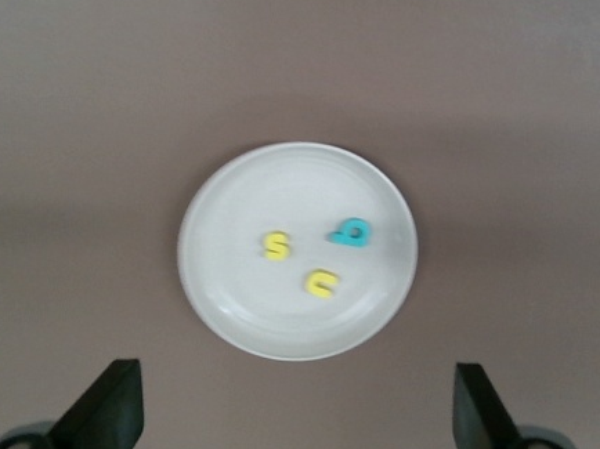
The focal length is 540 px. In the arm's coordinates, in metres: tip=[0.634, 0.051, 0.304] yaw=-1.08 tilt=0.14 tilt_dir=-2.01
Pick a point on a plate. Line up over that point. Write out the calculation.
Plate: at (299, 236)
Spot straight below the gripper: (292, 173)
Offset right in the image ≈ 0.005 m
Offset up in the image ≈ -0.058 m
Image right, in the arm's axes = (cos(yaw), sin(yaw)) = (cos(-1.08), sin(-1.08)) = (0.471, -0.882)
Image up, in the arm's axes = (-sin(yaw), cos(yaw)) = (0.882, 0.471)
Move = offset right × image right + offset up × image up = 0.005 × (0.471, -0.882) + (-0.058) × (0.882, 0.471) = (-0.049, -0.032) m
Goal = tip + move = (0.634, 0.051) + (-0.049, -0.032) = (0.585, 0.019) m
Distance to move = √((-0.049)² + (-0.032)²) = 0.059 m
Lined up to begin with (within 0.02 m)? 0.059 ≥ 0.02, so no
